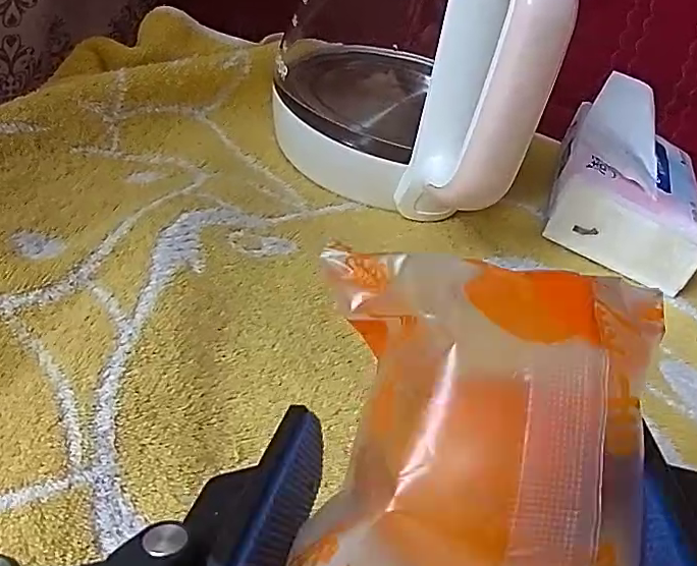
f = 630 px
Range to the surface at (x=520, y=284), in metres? 0.100 m
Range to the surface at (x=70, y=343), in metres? 0.203 m
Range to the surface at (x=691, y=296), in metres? 0.337 m
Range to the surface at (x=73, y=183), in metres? 0.273 m
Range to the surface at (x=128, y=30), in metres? 0.762 m
